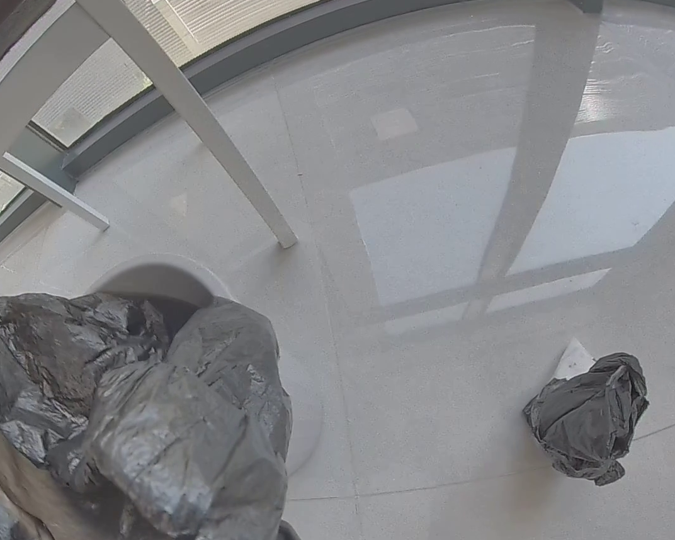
Seen from the camera, the spot at pixel (391, 97) lies at a depth of 23.0 inches.
The spot at pixel (391, 97) and the spot at pixel (365, 350) sit about 17.8 inches from each other.
With the spot at pixel (365, 350) set to zero depth, the spot at pixel (218, 219) sits at 6.0 inches.
Between the spot at pixel (349, 431) and the spot at pixel (372, 255), the greater distance from the camera belongs to the spot at pixel (372, 255).
